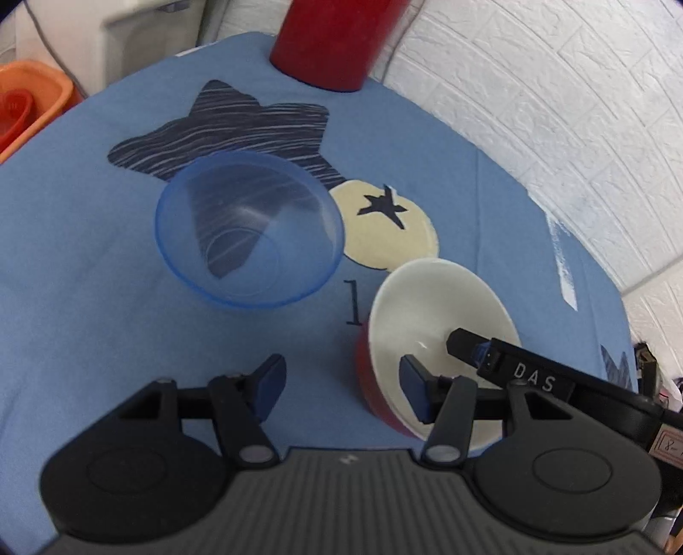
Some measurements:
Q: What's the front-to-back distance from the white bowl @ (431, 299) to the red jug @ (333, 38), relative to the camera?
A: 9.2 cm
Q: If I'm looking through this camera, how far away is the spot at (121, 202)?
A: 16.7 cm
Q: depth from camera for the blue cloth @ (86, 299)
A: 13.3 cm
